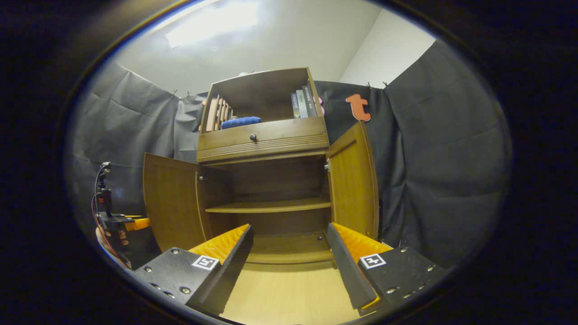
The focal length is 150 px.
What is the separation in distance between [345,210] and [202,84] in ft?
9.157

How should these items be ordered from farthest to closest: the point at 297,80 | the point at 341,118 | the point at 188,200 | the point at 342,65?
the point at 342,65
the point at 341,118
the point at 297,80
the point at 188,200

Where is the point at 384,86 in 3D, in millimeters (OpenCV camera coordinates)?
(986, -934, 1039)

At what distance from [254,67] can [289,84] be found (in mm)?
1729

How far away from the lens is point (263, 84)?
75.2cm

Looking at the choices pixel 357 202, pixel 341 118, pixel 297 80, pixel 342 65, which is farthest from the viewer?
pixel 342 65

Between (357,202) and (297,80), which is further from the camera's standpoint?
(297,80)

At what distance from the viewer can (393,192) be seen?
2.760ft

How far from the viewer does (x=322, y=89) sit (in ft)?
3.312

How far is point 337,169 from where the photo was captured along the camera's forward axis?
1.396ft

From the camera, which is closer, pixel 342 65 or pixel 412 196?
pixel 412 196

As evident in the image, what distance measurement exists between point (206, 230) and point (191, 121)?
88.2 centimetres

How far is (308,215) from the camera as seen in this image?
34.04 inches

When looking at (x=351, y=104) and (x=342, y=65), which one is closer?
(x=351, y=104)

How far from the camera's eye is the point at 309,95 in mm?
664

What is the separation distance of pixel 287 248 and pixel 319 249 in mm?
171

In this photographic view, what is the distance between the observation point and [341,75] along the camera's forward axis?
7.031 ft

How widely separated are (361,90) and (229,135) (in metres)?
1.186

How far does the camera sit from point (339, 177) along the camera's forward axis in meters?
0.417

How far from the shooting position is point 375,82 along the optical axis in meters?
1.193

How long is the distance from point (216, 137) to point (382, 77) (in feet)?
5.633

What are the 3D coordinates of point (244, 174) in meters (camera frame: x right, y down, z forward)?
(-0.292, 0.060, 0.884)

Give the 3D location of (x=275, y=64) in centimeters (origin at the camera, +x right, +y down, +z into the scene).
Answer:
(-24.7, -191.3, 183.5)
